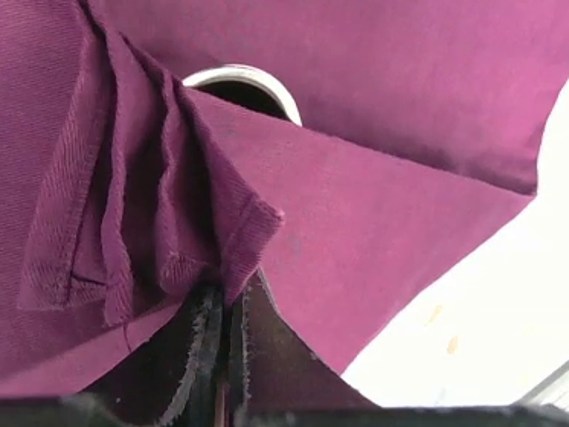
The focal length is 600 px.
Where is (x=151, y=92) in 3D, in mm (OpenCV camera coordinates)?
(-36, -33, 159)

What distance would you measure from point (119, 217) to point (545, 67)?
280 mm

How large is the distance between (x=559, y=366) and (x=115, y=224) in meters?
0.533

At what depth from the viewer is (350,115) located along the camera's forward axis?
0.262 meters

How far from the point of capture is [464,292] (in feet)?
1.302

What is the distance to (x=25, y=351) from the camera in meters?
0.180

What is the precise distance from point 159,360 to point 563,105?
0.351m

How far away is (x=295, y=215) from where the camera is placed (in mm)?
203

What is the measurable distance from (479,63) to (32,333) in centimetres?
24.1

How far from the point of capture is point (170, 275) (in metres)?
0.139

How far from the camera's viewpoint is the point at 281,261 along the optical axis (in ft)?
0.688

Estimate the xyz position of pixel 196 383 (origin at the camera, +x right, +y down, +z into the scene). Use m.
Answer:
(-0.012, 0.022, 0.079)

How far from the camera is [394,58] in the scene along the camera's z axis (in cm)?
26.3

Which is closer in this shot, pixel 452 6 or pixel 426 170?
pixel 426 170

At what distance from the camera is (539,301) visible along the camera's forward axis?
0.476 m

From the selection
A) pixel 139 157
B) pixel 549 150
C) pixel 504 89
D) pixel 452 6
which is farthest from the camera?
pixel 549 150

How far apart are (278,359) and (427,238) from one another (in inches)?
7.65

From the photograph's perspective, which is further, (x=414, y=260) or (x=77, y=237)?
(x=414, y=260)

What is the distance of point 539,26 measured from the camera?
31.7 centimetres

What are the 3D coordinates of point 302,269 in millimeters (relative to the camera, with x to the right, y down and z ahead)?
(7, 20, 220)

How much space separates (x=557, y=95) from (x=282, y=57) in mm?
210

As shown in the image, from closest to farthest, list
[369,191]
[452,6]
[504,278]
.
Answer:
[369,191]
[452,6]
[504,278]

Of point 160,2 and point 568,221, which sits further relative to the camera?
point 568,221
